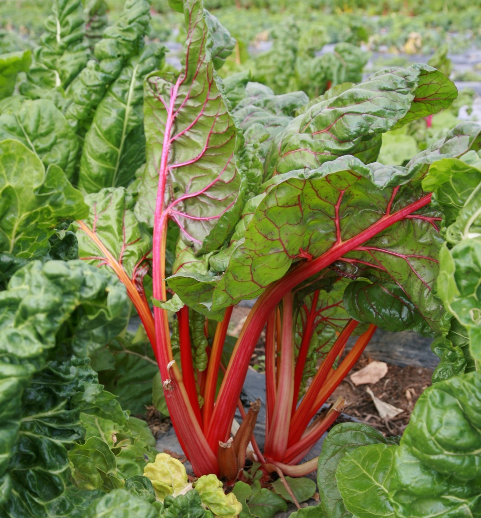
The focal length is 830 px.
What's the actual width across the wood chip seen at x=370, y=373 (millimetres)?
30
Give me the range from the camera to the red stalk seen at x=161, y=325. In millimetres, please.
919
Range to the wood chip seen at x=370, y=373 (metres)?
1.257
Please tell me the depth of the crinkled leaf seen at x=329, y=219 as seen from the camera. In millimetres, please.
848
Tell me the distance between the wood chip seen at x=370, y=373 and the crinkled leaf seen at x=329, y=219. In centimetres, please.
47.4
